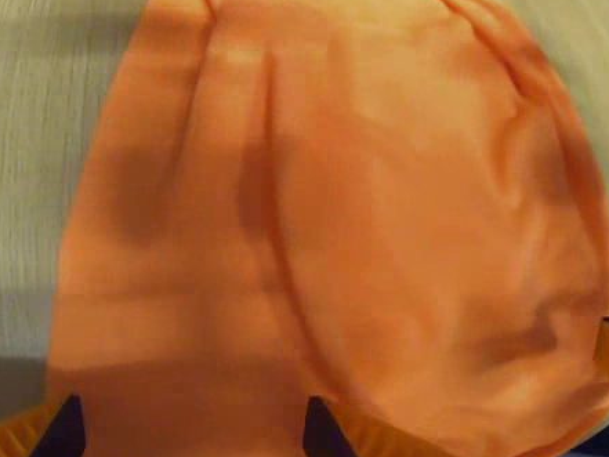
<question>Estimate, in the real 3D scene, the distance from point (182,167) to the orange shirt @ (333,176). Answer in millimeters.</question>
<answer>61 millimeters.</answer>
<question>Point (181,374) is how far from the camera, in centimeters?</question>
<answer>15 centimeters.</answer>
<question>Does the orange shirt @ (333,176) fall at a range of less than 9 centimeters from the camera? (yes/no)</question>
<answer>No.</answer>
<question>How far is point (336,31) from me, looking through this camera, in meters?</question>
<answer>0.20 meters.</answer>
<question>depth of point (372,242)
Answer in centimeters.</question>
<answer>18 centimeters.</answer>
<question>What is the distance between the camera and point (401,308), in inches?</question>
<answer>7 inches.</answer>
